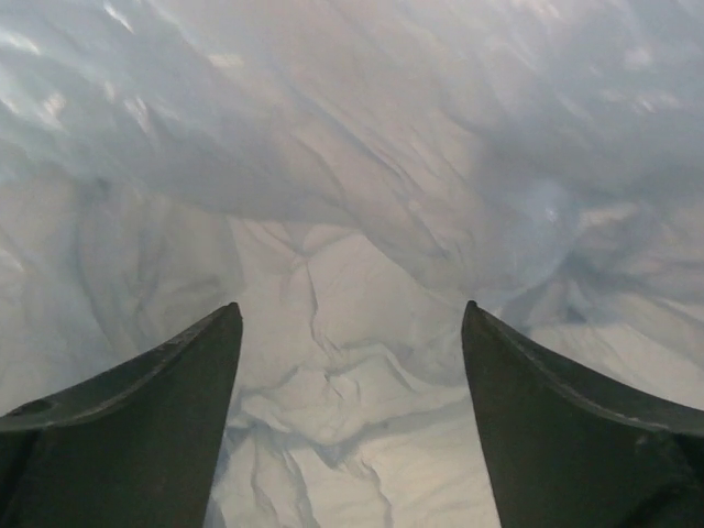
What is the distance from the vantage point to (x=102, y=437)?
6.9 centimetres

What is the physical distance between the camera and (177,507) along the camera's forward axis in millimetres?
101

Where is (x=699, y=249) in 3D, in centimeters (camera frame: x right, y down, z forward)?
(21.0, -0.9, 28.3)

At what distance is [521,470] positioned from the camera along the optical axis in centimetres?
10.0

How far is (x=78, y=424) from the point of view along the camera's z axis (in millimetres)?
64

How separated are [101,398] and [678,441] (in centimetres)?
8.5

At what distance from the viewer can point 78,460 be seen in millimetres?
63

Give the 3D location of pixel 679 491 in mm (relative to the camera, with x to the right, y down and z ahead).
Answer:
(38, 26, 54)

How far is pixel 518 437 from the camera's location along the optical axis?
10.2cm

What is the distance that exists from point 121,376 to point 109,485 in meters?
0.027

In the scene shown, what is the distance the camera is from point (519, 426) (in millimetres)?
102

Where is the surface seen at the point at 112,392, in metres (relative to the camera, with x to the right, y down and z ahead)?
(-0.043, 0.023, 0.085)

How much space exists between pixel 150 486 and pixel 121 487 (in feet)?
0.042

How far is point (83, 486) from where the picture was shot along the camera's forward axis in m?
0.065

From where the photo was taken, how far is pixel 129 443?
0.077 meters
